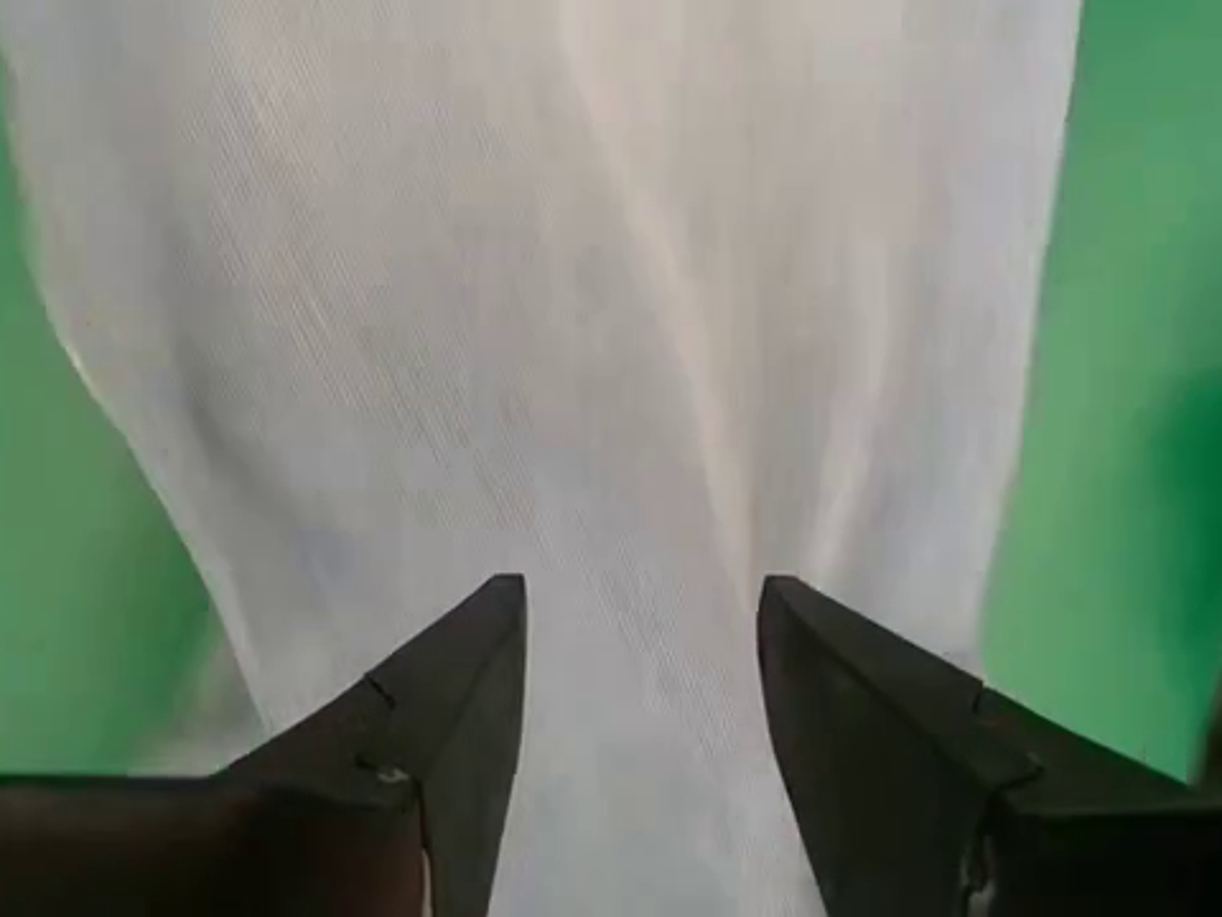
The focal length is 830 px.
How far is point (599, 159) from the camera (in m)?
0.18
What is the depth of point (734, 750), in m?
0.20
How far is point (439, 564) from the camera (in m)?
0.18
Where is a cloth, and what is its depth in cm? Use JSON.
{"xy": [543, 278], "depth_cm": 17.9}
